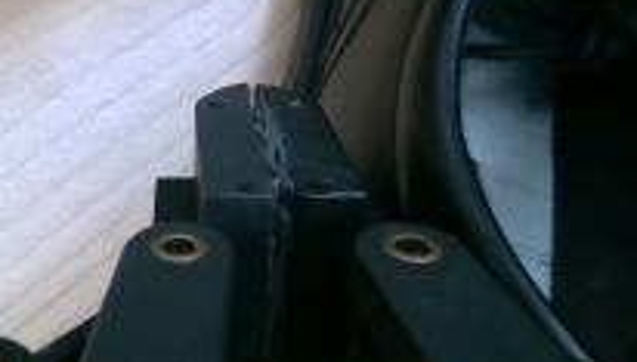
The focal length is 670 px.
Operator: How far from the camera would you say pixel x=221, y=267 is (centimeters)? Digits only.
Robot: 7.3
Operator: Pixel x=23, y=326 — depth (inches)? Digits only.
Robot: 5.2
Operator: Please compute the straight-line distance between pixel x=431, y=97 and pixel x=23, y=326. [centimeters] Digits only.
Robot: 9.3
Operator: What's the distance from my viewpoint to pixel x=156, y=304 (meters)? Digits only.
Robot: 0.066
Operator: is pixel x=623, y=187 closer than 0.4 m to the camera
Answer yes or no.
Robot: yes
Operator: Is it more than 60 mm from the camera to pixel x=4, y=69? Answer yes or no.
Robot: yes
